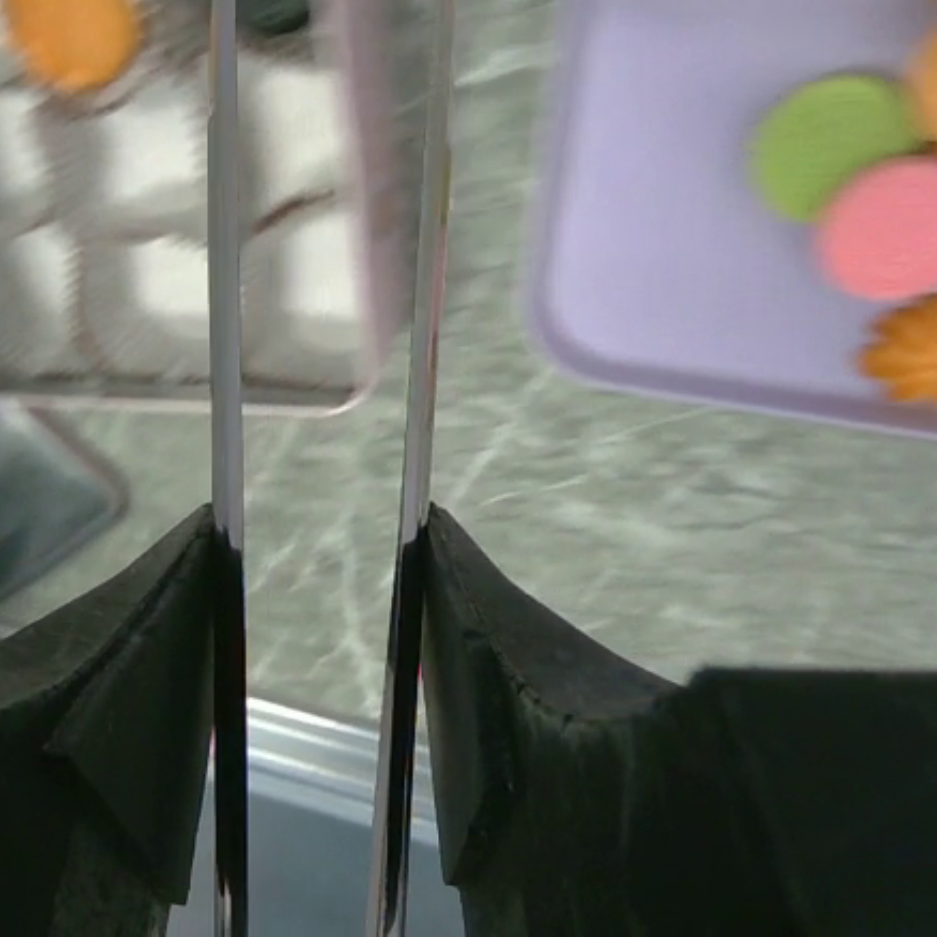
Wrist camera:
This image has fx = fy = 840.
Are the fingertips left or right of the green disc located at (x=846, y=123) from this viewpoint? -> Left
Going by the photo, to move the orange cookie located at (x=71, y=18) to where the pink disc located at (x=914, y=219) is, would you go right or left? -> Right
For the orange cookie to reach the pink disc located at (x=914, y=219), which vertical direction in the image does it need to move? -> Down
